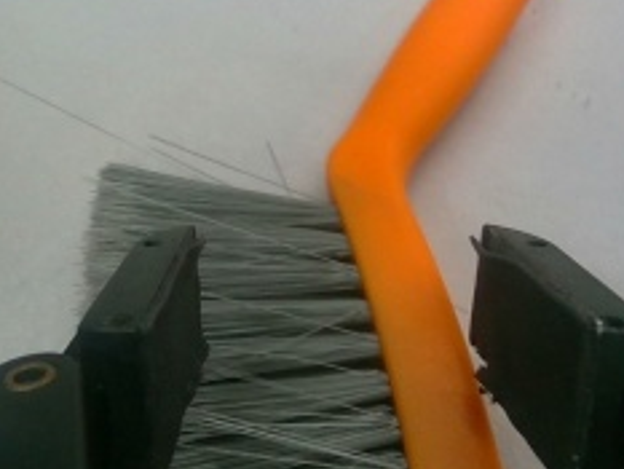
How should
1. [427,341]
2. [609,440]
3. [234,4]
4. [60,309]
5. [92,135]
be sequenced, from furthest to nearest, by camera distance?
1. [234,4]
2. [92,135]
3. [60,309]
4. [427,341]
5. [609,440]

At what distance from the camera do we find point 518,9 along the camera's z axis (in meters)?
0.17

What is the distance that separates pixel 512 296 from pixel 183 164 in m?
0.10

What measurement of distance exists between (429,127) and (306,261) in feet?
0.17

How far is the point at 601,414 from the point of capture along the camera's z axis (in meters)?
0.07

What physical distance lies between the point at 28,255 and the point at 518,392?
0.13 meters

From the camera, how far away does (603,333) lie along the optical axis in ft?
0.22

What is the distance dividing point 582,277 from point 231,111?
11.7cm

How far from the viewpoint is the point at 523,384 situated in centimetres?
8.3

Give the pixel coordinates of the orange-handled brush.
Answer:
[403,250]

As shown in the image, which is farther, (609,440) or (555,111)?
(555,111)

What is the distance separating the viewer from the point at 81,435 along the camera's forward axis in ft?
0.19

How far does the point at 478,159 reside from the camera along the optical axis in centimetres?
15.4

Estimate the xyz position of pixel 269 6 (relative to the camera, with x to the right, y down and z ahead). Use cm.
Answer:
(-1.4, -7.5, 19.1)

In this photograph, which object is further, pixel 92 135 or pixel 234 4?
pixel 234 4

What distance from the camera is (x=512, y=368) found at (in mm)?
87

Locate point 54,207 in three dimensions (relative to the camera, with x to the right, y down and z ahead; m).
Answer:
(-0.072, -0.008, 0.160)

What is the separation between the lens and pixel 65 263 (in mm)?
151
